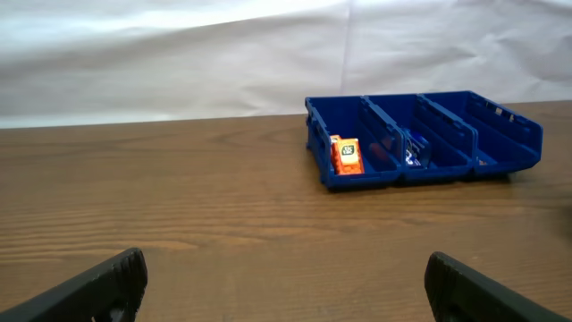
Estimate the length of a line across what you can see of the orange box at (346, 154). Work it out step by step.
Actual size ≈ 4.0 cm
Opposite edges: (331, 155), (360, 154)
Apparent size = √((360 - 331)² + (155 - 154)²) = 29 px
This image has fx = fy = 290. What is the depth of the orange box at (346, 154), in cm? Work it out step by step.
Distance from the camera = focal length · actual size / apparent size = 290 · 4.0 / 29 = 40.0 cm
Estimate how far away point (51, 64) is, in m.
0.52
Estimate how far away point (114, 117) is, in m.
0.58
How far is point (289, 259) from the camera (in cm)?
30.2
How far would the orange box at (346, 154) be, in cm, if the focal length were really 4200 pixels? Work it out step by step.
Distance from the camera = focal length · actual size / apparent size = 4200 · 4.0 / 29 = 579.3 cm
